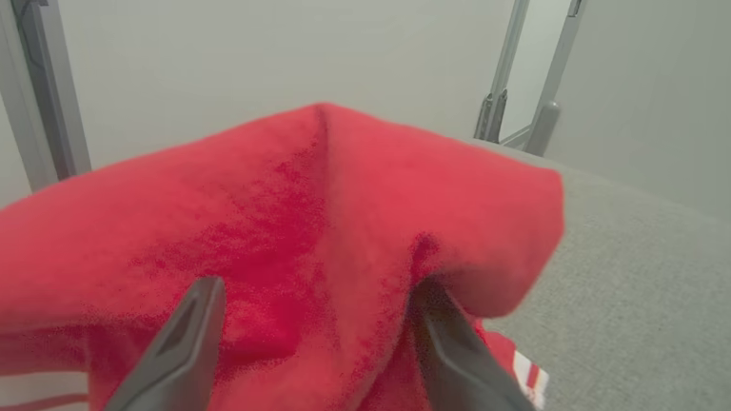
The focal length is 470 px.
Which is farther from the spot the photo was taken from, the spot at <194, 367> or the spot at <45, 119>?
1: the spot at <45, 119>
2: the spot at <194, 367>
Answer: 1
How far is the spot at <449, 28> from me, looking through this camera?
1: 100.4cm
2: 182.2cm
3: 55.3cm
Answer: 1
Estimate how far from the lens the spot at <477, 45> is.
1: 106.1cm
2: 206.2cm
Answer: 1
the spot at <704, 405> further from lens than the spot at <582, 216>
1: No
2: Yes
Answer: 1
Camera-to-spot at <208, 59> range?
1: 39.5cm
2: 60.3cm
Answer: 2
